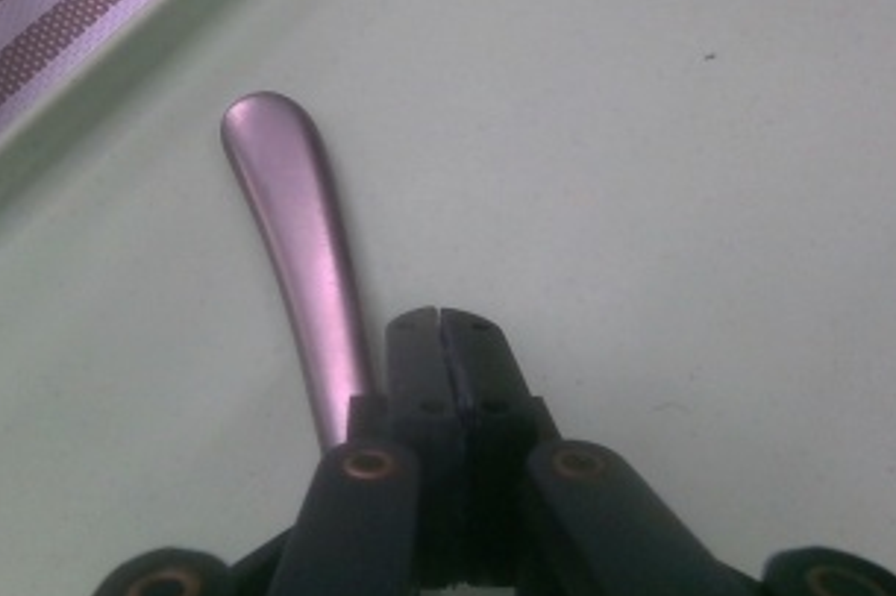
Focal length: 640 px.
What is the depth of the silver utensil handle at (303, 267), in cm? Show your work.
Real size ≈ 1.4 cm
Endpoints: (278, 275), (348, 253)
Size in pixels = √((348 - 278)² + (275 - 253)²) = 73 px
Distance from the camera = focal length × real size / size in pixels = 640 × 1.4 / 73 = 12.3 cm
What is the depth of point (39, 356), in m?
0.12
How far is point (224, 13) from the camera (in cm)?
13.8
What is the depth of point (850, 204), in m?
0.12
